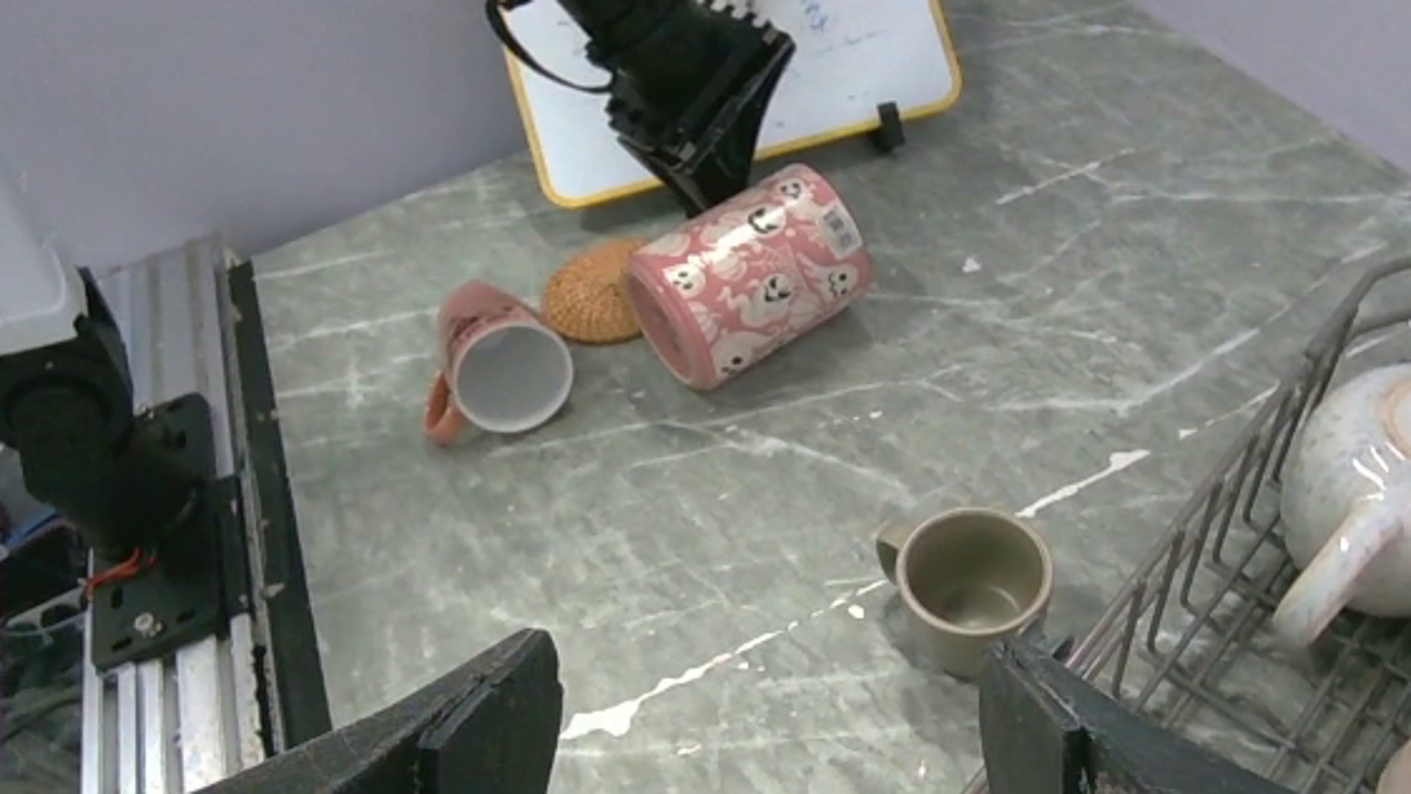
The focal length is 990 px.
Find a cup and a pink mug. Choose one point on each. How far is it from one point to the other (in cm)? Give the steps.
Cup: pixel (505, 373), depth ~ 55.8 cm
Pink mug: pixel (756, 272), depth ~ 53.8 cm
Offset in the image plane ~ 15.2 cm
Depth offset = 55.8 - 53.8 = 2.0 cm
Straight-line distance = sqrt(offset in the image plane**2 + depth offset**2) = sqrt(15.2**2 + 2.0**2) = 15.3 cm
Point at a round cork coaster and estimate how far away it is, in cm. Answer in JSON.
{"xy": [583, 297], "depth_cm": 64.1}
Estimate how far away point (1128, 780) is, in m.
0.09
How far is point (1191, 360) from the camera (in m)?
0.55
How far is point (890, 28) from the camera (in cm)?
68.5
